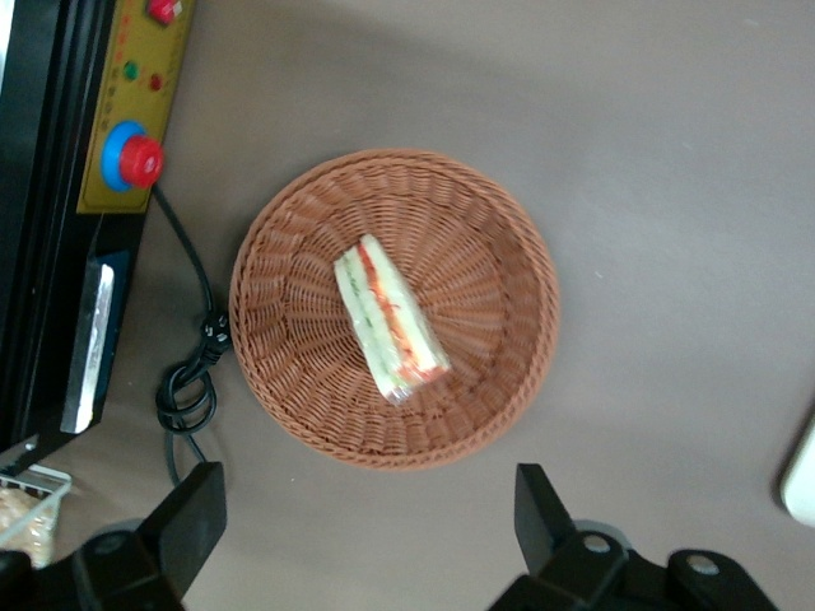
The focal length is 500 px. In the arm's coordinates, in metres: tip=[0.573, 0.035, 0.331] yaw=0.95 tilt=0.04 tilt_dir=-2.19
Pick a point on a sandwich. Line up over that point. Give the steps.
Sandwich: pixel (389, 322)
Where the gripper would land: (404, 330)
Error right in the image: about -0.012 m
Error up in the image: about 0.005 m
Image right, in the arm's axes = (cos(yaw), sin(yaw)) = (cos(0.95), sin(0.95)) = (0.582, 0.813)
Image up, in the arm's axes = (-sin(yaw), cos(yaw)) = (-0.813, 0.582)
Move = error right * image right + error up * image up = -0.012 * (0.582, 0.813) + 0.005 * (-0.813, 0.582) = (-0.011, -0.007) m
Goal = tip + move = (0.573, 0.035) + (-0.011, -0.007) = (0.562, 0.028) m
Distance to move = sqrt((-0.011)^2 + (-0.007)^2) = 0.013 m
Lined up to begin with (within 0.02 m)? 0.013 < 0.02, so yes
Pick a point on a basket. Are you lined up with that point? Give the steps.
Basket: pixel (510, 241)
Where the gripper would land: (404, 330)
Error right in the image: about 0.092 m
Error up in the image: about 0.067 m
Image right, in the arm's axes = (cos(yaw), sin(yaw)) = (cos(0.95), sin(0.95)) = (0.582, 0.813)
Image up, in the arm's axes = (-sin(yaw), cos(yaw)) = (-0.813, 0.582)
Move = error right * image right + error up * image up = 0.092 * (0.582, 0.813) + 0.067 * (-0.813, 0.582) = (-0.001, 0.114) m
Goal = tip + move = (0.573, 0.035) + (-0.001, 0.114) = (0.572, 0.149) m
Distance to move = sqrt((-0.001)^2 + 0.114^2) = 0.114 m
Lined up (within 0.02 m)? 0.114 >= 0.02, so no
